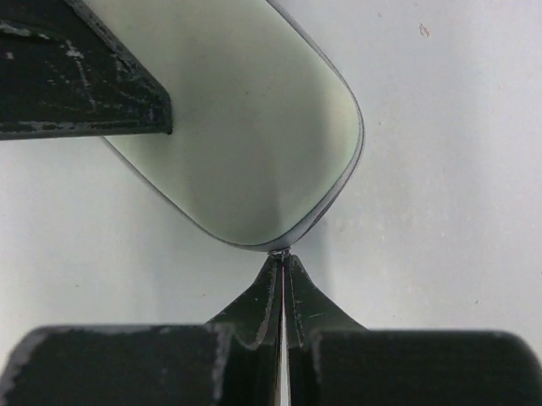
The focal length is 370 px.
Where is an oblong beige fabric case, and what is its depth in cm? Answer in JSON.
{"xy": [260, 153], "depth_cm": 13.1}
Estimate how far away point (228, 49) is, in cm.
12.9
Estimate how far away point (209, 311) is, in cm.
18.2
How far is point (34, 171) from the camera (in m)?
0.191
